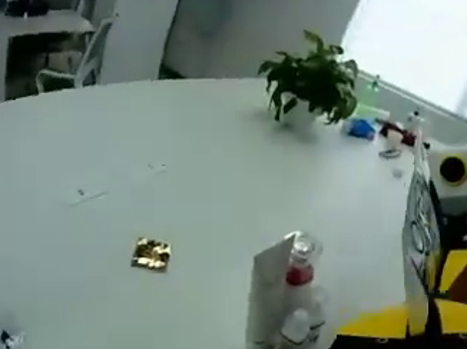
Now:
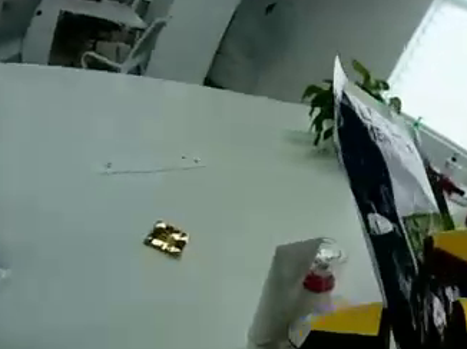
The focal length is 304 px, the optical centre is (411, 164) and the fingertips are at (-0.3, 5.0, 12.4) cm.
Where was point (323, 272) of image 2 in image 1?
[301, 265]
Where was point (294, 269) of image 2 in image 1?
[275, 268]
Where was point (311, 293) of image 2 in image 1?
[294, 288]
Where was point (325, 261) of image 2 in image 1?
[301, 254]
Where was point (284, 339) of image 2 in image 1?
[277, 335]
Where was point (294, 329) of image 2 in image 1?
[286, 326]
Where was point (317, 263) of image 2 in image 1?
[294, 258]
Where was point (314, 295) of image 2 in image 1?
[296, 288]
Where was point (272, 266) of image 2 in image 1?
[254, 269]
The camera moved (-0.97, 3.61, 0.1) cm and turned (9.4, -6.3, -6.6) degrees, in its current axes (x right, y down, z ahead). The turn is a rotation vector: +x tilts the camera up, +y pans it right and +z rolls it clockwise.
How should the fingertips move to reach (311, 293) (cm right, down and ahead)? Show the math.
In image 1: (294, 288)
Lens distortion: large, but it mostly cancels out here
Without the rotation = (294, 288) rotated by (-9.4, 6.3, 6.6) degrees = (307, 331)
Shift in y = 331 - 293 = 38 px
Pixels from centre = 331 - 164 = 167 px
Depth = (focal length * move down - pixels from centre * move ahead) / shift = (304 * 3.61 - 167 * 0.1) / 38 = (1097.44 - 16.7) / 38 = 1080.74 / 38 = 28.4 cm
Right of the camera ~ -10.4 cm
Down from the camera ~ 13.5 cm
From the fingertips = (right, down, depth) - fingertips = (-10.4, 13.5, 28.4) - (-0.3, 5.0, 12.4) = (-10.1, 8.5, 16.0) cm
Between the fingers? no
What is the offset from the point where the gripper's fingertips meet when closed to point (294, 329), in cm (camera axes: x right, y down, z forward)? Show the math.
In image 1: (286, 326)
Lens distortion: large, but it mostly cancels out here
Without the rotation = (286, 326) rotated by (-9.4, 6.3, 6.6) degrees = (291, 372)
Shift in y = 372 - 329 = 43 px
Pixels from centre = 372 - 164 = 208 px
Depth = (focal length * move down - pixels from centre * move ahead) / shift = (304 * 3.61 - 208 * 0.1) / 43 = (1097.44 - 20.8) / 43 = 1076.64 / 43 = 25.0 cm
Right of the camera ~ -11.5 cm
Down from the camera ~ 16.2 cm
From the fingertips = (right, down, depth) - fingertips = (-11.5, 16.2, 25.0) - (-0.3, 5.0, 12.4) = (-11.2, 11.2, 12.6) cm
Between the fingers? no
